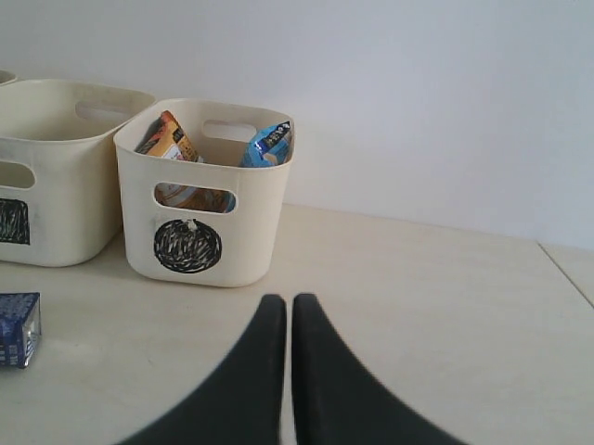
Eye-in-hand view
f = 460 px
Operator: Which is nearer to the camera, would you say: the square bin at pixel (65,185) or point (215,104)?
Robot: That's the square bin at pixel (65,185).
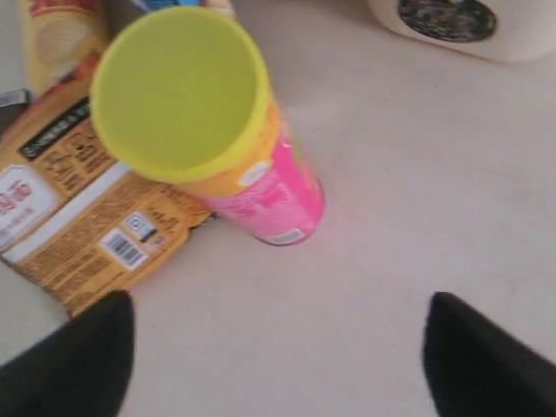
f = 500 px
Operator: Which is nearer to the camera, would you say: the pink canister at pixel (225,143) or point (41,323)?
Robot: That's the pink canister at pixel (225,143).
